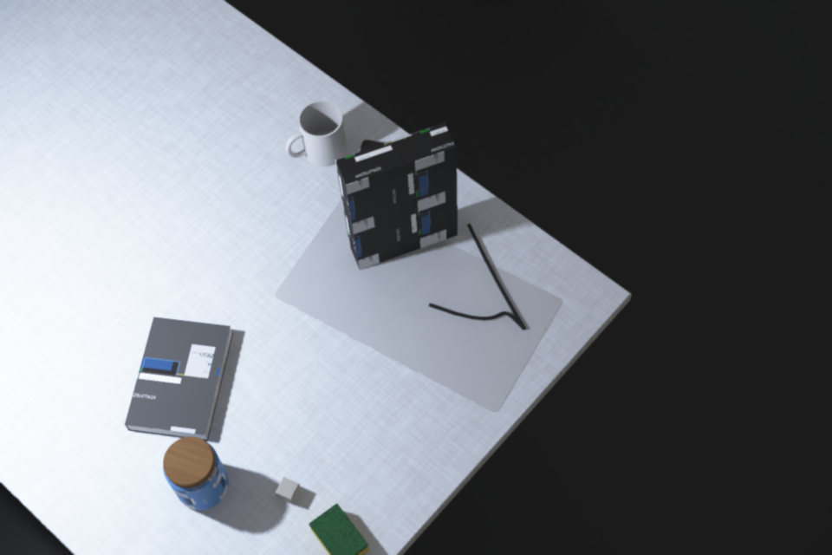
How much distance separates the camera from point [29, 207] (centimeters)? Digits only.
=> 233
How much distance separates the camera from point [822, 186] (centimeters)? Digits only.
=> 325
How much distance separates the camera from point [311, 58] (centimeters)? Digits only.
=> 350
How much distance separates the camera from the book seen at [179, 378] (centimeters)? Digits only.
=> 212
How much distance separates the camera from the cube seen at [288, 491] (centimeters)? Digits only.
=> 202
How much distance separates the camera from the box seen at [399, 195] (centimeters)? Digits only.
=> 207
